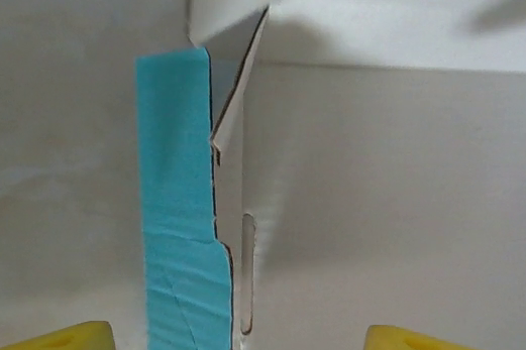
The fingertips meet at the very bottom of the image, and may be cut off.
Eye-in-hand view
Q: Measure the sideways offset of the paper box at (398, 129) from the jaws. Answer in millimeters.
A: right by 48 mm
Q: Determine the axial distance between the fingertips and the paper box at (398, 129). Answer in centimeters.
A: 4.9 cm
